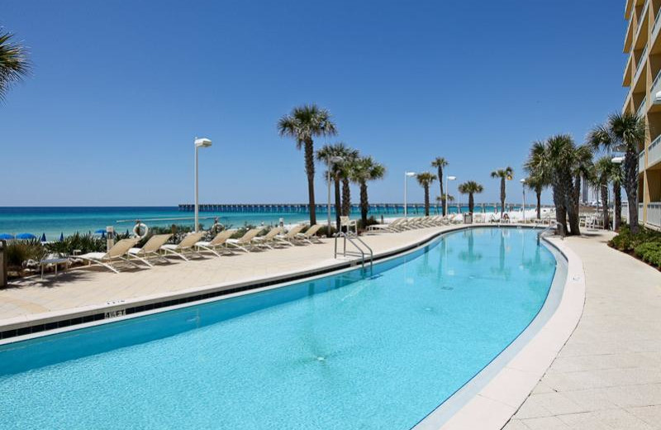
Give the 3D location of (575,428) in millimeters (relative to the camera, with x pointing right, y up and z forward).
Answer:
(1569, -1368, 2311)

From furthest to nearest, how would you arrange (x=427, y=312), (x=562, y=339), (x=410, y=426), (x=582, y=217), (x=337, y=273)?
(x=582, y=217), (x=337, y=273), (x=427, y=312), (x=562, y=339), (x=410, y=426)

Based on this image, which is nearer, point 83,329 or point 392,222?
point 83,329

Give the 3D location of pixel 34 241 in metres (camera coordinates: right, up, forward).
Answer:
(-7.69, -0.68, 9.37)

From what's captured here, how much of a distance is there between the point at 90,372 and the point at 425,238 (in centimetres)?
1518

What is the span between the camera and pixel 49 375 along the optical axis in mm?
4039

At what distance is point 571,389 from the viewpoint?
286 cm

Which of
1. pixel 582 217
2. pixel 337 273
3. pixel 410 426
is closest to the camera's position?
pixel 410 426

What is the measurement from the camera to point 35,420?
3178 mm

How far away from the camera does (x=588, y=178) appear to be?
74.1 ft

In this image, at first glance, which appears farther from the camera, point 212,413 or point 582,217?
point 582,217

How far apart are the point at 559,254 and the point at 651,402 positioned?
12113 mm

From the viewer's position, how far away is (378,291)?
797 centimetres

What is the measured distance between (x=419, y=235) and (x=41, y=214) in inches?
3416

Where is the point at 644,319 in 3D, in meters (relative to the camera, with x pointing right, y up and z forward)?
(4.10, -1.37, 4.72)

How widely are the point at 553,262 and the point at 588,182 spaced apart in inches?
665

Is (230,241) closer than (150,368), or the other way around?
(150,368)

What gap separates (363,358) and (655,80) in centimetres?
1677

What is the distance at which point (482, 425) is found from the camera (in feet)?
7.75

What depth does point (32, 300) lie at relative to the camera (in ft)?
18.8

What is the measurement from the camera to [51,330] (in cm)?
492

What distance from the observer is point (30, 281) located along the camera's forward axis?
7113 mm

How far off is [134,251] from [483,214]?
121 feet
